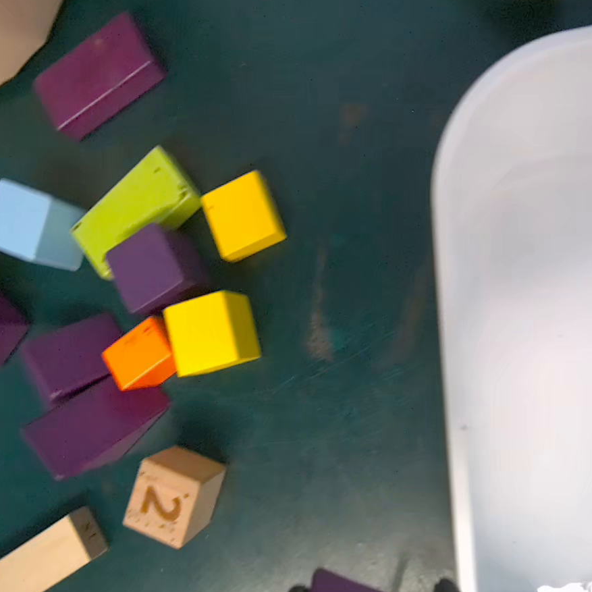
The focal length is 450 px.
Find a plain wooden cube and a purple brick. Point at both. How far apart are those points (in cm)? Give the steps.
Plain wooden cube: at (178, 478), depth: about 20.4 cm
Purple brick: at (111, 68), depth: about 22.4 cm
Difference across the image: about 18.9 cm
Depth difference = 22.4 - 20.4 = 2.0 cm
Distance = sqrt(difference across the image^2 + depth difference^2) = sqrt(18.9^2 + 2.0^2) = 19.0 cm
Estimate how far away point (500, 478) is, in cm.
21.1
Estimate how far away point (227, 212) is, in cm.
21.6
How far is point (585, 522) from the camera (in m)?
0.207
